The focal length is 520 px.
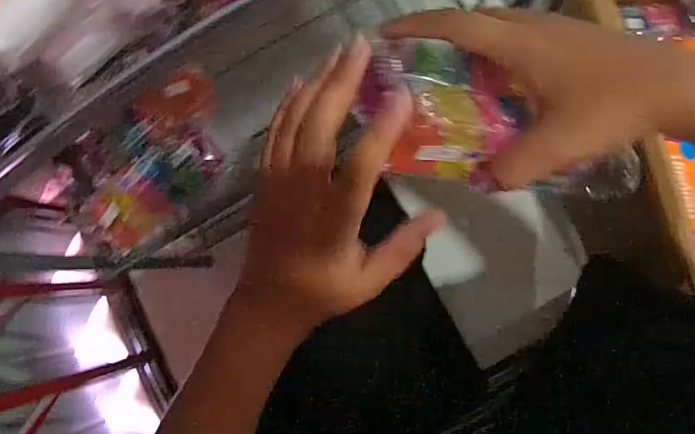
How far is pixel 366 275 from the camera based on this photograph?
28.4 cm

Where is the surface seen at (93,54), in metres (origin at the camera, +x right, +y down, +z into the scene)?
(-0.119, -0.075, 0.213)

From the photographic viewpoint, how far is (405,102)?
0.756ft

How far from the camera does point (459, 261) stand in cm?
63.9

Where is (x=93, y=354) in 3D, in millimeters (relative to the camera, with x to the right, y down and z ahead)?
(-395, 215, 714)

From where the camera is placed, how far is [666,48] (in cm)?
19.3

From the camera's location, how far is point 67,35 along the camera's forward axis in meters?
0.190

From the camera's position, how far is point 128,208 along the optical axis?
0.420 m

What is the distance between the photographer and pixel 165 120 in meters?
0.414

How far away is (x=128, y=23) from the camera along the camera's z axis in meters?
0.203

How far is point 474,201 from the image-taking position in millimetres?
794

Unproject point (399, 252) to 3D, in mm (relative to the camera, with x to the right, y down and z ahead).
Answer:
(28, 19, 281)
